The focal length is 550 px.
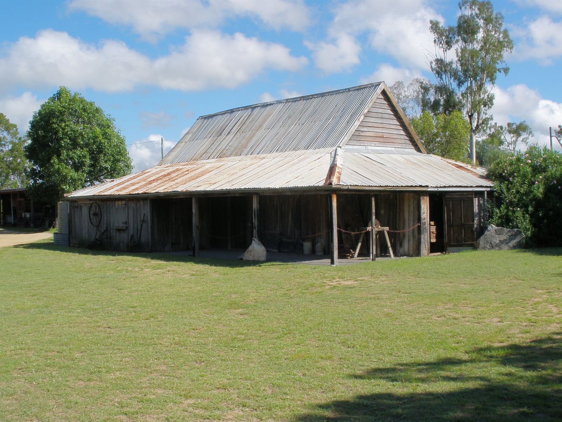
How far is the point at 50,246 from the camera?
25.3m

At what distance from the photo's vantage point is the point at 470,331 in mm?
7719

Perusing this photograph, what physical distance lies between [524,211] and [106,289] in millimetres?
13727

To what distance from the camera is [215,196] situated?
20.6 m

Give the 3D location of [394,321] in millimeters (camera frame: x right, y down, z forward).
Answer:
(1737, 1700, 8461)

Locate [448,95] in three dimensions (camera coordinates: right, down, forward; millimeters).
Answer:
(12413, -8575, 41000)

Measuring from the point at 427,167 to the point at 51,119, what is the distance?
25.2 m

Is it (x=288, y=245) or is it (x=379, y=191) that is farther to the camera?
(x=288, y=245)

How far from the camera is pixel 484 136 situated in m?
47.0

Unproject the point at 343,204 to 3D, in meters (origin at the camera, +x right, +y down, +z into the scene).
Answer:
(2.08, -0.20, 18.39)

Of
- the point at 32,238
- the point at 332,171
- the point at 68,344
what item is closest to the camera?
the point at 68,344

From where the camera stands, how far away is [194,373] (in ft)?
20.6

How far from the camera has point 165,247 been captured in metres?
21.6

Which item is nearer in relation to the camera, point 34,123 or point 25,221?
point 34,123

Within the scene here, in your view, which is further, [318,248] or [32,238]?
[32,238]

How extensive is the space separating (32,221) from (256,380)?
134ft

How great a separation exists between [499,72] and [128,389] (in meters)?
40.2

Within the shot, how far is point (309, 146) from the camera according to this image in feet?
67.1

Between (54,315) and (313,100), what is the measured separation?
1658cm

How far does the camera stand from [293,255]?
18719mm

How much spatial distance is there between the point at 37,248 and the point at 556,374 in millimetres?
23065

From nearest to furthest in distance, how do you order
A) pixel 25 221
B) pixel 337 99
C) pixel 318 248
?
1. pixel 318 248
2. pixel 337 99
3. pixel 25 221

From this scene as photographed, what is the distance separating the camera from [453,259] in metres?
15.7
